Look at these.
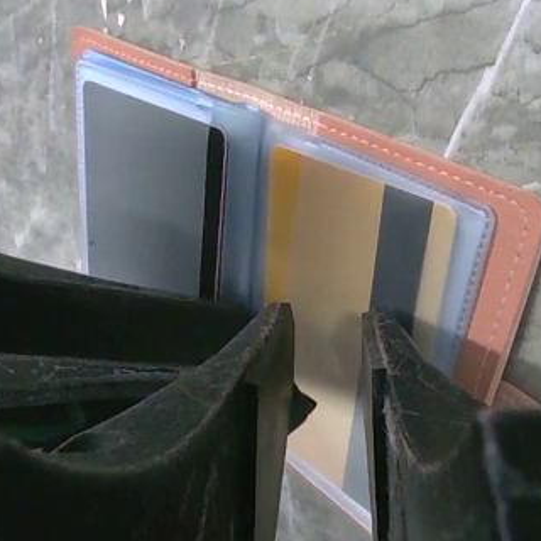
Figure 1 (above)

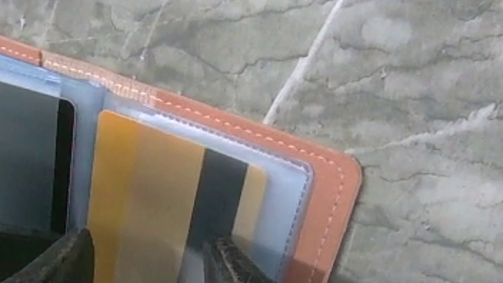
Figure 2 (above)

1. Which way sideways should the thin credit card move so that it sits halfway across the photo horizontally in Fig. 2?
Right.
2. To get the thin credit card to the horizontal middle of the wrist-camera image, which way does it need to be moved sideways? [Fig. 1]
Left.
